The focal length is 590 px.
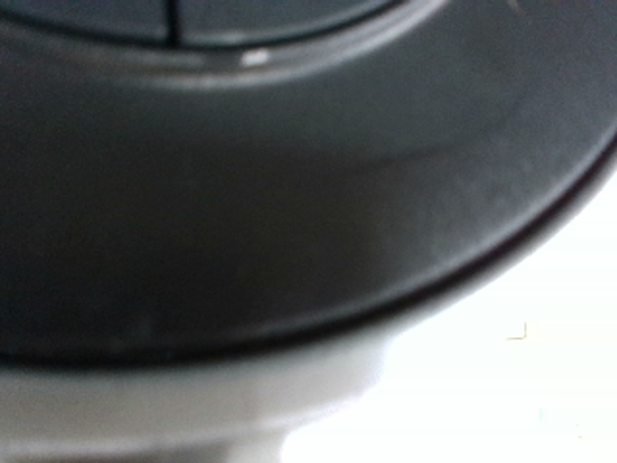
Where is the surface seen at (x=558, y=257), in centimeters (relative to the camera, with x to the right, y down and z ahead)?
(16.8, 1.9, 41.7)

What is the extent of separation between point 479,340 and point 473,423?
5.2 centimetres

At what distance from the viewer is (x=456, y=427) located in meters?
0.38

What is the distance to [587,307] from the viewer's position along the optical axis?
41.7 centimetres

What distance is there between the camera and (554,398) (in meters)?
0.40

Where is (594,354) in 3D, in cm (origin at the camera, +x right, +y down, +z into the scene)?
(19.2, 8.6, 41.4)

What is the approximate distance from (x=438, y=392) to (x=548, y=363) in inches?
3.32

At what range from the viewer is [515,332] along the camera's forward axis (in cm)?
39.8

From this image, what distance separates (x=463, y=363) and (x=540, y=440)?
0.246 ft

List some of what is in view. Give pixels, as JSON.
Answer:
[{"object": "keurig machine", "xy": [290, 213]}]

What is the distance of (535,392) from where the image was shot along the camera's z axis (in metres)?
0.40

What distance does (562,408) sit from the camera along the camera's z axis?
401mm

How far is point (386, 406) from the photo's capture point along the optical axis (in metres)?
0.36

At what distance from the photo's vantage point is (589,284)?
16.55 inches

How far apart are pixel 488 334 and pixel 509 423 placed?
5.8 centimetres
